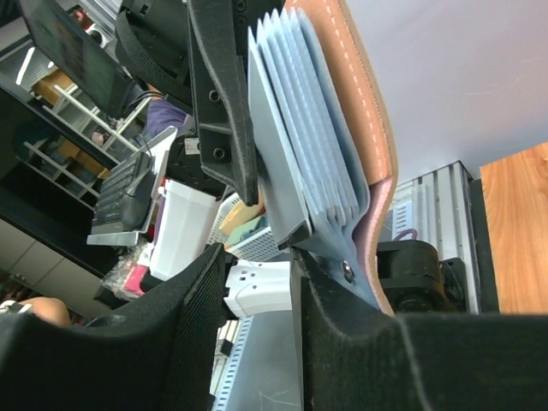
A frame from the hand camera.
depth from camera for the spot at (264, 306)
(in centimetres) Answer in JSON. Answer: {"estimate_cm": 46.6}
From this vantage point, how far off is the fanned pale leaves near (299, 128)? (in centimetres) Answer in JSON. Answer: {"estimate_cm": 11.0}
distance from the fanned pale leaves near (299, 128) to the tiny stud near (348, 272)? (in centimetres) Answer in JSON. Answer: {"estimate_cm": 4.8}
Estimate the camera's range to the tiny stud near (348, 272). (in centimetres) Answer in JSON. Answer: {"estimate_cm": 11.8}
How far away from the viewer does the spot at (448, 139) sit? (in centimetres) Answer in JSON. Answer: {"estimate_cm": 62.6}
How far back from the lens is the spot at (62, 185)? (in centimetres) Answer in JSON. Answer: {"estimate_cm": 416.3}
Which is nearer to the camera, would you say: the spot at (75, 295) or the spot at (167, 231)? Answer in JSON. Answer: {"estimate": "spot at (167, 231)"}
